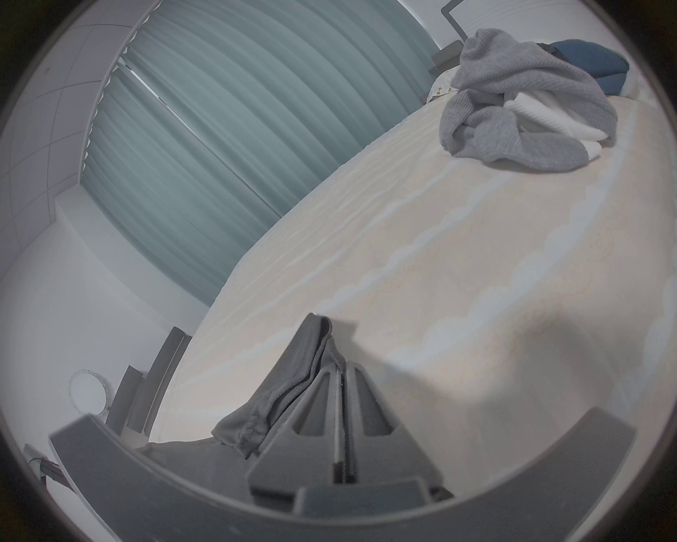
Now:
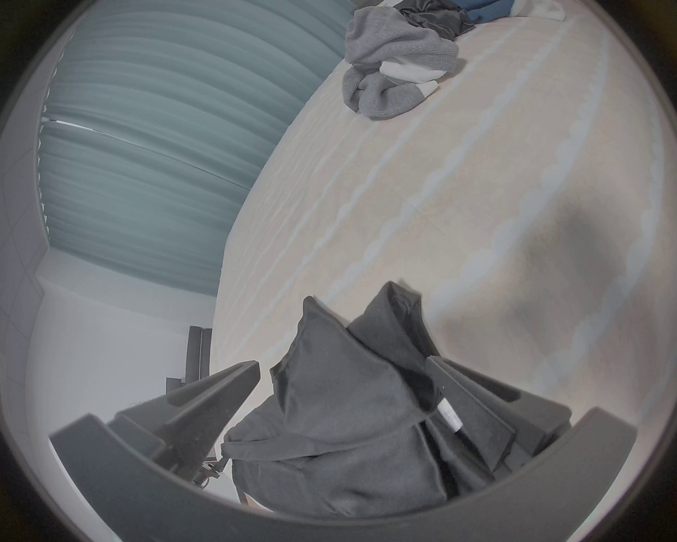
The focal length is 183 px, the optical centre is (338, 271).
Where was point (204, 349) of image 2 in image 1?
[177, 355]
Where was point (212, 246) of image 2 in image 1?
[225, 258]
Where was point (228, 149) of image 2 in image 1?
[274, 169]
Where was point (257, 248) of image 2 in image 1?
[257, 293]
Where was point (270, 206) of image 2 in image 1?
[293, 246]
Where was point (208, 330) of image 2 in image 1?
[188, 338]
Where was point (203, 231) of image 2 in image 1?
[222, 240]
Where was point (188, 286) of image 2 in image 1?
[188, 286]
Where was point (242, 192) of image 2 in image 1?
[273, 216]
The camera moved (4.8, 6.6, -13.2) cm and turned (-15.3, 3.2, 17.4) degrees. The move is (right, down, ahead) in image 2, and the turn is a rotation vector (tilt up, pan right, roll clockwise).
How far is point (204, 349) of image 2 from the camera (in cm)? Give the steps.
In image 1: (177, 355)
Lens distortion: too large to triangulate
Depth by eye: about 176.7 cm
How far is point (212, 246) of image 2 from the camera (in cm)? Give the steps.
In image 1: (225, 258)
Lens distortion: too large to triangulate
Depth by eye: about 167.4 cm
